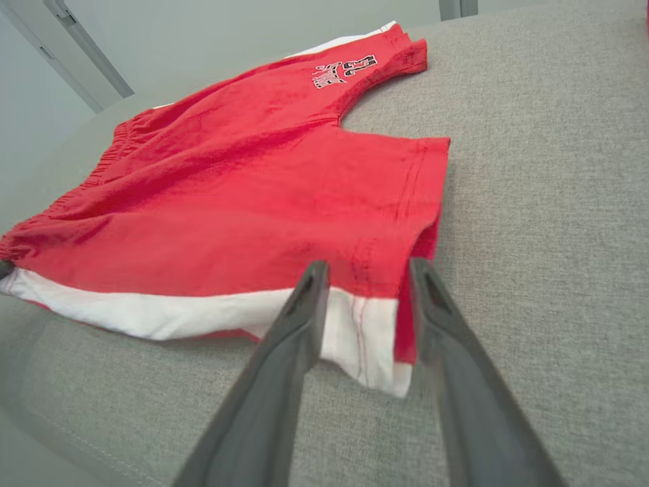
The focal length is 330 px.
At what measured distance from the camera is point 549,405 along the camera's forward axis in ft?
0.366

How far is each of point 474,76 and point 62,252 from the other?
319 mm

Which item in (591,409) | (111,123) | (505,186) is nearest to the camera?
(591,409)

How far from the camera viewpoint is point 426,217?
5.90 inches

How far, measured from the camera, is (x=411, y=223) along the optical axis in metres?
0.151

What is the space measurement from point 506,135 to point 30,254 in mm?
327

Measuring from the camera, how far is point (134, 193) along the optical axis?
10.04 inches

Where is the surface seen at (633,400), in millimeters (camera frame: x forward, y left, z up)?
(101, -106, -54)

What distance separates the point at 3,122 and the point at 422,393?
1.144 meters

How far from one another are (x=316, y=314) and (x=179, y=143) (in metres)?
0.249

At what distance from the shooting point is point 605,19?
22.5 centimetres

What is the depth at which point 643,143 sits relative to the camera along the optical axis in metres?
0.147

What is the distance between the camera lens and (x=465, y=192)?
0.171m

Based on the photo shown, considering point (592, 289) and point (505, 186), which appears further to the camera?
point (505, 186)

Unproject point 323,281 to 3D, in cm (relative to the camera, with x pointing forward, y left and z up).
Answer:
(10.1, 0.0, -1.1)

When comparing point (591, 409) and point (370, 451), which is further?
point (370, 451)

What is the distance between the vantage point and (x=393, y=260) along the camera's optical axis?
5.28 inches

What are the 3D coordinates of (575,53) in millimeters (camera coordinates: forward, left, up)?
(208, -173, 132)

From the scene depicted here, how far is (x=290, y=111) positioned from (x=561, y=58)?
0.200 m

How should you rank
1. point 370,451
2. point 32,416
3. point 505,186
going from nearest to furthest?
1. point 370,451
2. point 505,186
3. point 32,416

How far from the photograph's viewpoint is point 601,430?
102mm

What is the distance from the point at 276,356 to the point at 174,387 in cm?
14.4

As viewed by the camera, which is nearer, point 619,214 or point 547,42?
point 619,214
